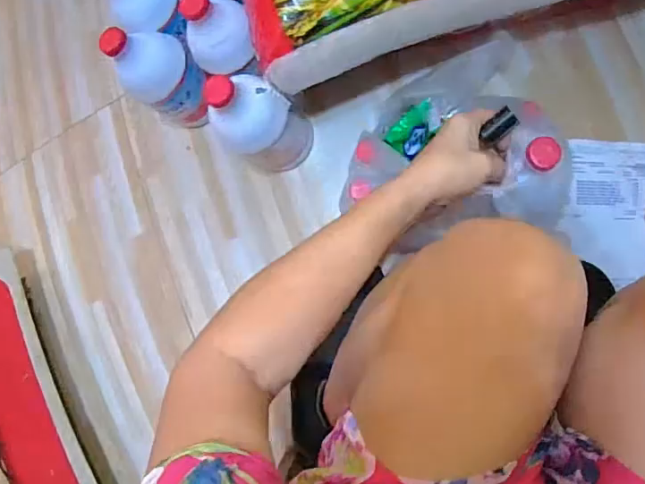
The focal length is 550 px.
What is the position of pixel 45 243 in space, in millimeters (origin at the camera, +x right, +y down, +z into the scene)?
(-465, 0, 828)

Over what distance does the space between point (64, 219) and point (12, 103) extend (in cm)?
26.4

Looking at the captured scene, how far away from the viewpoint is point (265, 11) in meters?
0.52

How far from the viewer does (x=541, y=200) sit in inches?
19.51

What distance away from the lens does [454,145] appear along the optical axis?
445 mm

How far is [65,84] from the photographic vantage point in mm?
833

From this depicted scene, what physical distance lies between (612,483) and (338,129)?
0.55 m

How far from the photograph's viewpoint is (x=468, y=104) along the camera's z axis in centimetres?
62.6

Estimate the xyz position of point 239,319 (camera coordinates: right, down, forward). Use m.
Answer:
(-0.059, 0.053, 0.376)

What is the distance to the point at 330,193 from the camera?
72.9cm

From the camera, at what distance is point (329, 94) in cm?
71.3

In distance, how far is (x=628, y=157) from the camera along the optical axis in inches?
25.73

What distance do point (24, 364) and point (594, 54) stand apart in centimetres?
91.3

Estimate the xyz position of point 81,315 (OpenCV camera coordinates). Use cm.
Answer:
(-39.0, 11.1, 81.3)

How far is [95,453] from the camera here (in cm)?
79.6
